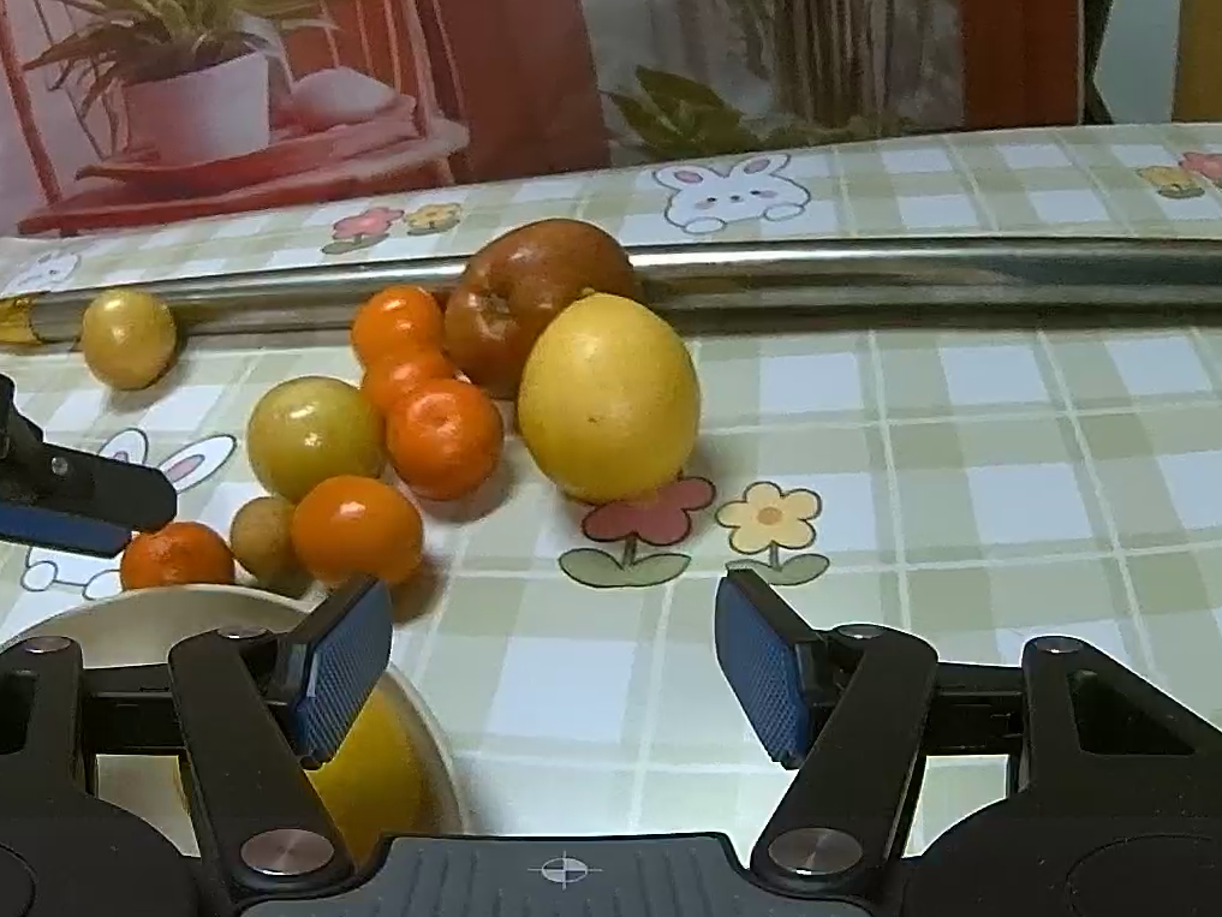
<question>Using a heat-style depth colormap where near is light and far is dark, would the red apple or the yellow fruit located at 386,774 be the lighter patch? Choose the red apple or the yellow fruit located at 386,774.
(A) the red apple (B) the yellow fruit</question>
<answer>B</answer>
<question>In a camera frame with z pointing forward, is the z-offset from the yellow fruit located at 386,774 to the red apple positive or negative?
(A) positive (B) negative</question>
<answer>A</answer>
